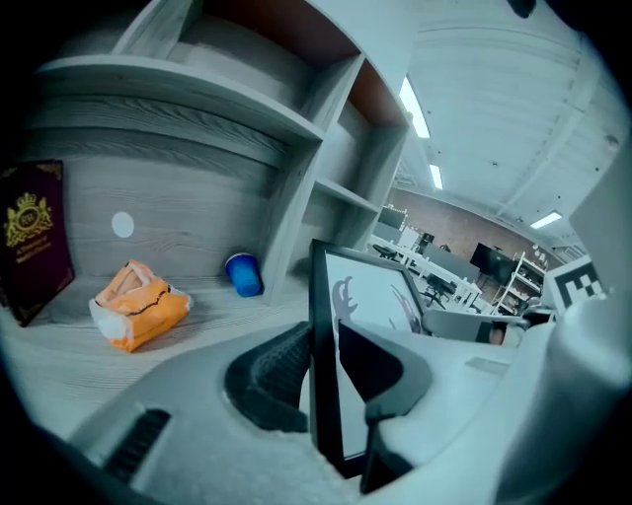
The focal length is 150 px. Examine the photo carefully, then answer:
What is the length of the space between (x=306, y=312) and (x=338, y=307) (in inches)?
8.80

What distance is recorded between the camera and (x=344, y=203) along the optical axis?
0.48 meters

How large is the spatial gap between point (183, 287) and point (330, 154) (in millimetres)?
473

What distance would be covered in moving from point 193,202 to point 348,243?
0.41 metres

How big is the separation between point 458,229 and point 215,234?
536.2 centimetres

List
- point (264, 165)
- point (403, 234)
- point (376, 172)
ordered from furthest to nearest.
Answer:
point (403, 234) → point (376, 172) → point (264, 165)

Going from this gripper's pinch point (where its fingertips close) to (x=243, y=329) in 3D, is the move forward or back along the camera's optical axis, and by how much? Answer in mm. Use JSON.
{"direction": "forward", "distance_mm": 112}

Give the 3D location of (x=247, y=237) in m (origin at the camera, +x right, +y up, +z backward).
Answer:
(-0.170, 0.031, -0.326)

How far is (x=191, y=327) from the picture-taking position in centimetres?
17.8

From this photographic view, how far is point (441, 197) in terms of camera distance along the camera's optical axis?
369.6 cm

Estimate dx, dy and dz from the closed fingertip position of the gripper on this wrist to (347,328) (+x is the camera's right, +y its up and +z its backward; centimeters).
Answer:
(0.9, 0.3, 2.1)

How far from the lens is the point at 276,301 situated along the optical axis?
12.65 inches

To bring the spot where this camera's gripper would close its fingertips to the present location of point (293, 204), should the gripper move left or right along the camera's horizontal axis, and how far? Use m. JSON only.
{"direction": "left", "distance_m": 0.054}

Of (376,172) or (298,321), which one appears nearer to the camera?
(298,321)

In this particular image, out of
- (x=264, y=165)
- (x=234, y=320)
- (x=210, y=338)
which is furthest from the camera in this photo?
(x=264, y=165)

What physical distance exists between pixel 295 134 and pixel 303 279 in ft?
1.22

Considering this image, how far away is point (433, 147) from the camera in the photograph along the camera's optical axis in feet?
7.07

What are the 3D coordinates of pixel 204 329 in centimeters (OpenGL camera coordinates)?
(-18.6, -12.9, -18.8)

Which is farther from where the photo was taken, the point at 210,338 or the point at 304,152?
the point at 304,152

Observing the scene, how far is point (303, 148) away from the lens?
0.24m

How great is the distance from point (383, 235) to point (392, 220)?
0.29m

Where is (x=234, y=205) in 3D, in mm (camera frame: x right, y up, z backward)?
(-179, 93, -279)

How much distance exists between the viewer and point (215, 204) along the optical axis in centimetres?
25.3

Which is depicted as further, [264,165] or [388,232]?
[388,232]

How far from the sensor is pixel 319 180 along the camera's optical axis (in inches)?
9.24

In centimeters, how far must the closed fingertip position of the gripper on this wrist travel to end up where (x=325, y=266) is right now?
4.9

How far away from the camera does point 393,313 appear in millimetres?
137
